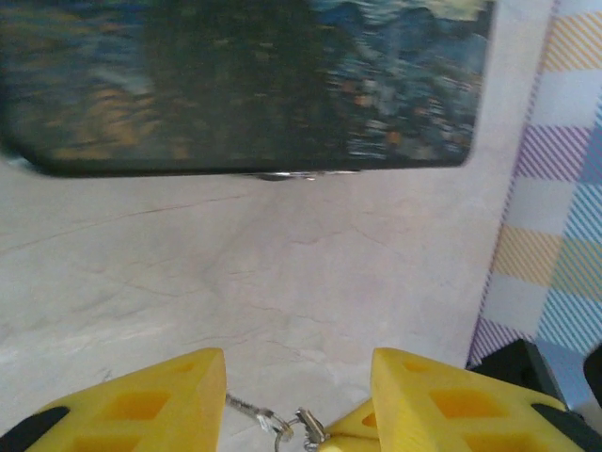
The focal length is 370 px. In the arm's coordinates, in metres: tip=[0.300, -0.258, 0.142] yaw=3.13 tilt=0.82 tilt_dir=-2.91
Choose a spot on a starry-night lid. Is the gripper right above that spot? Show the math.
Starry-night lid: at (124, 87)
Where the gripper would land: (110, 254)
Error right in the picture ≈ -0.020 m, ignoring height (the point only appears right of the landing spot because of the viewpoint)
Error up in the picture ≈ 0.068 m
Picture right, in the arm's axes = (cos(yaw), sin(yaw)) = (cos(3.13), sin(3.13)) = (-1.000, 0.012)
Picture up, in the arm's axes = (-sin(yaw), cos(yaw)) = (-0.012, -1.000)
Move = error right × picture right + error up × picture up = -0.020 × (-1.000, 0.012) + 0.068 × (-0.012, -1.000) = (0.019, -0.068) m
New position = tip + move = (0.300, -0.258) + (0.019, -0.068) = (0.319, -0.326) m
Length of the move = √(0.019² + (-0.068)²) = 0.071 m
Lined up (within 0.02 m)? 0.071 ≥ 0.02, so no
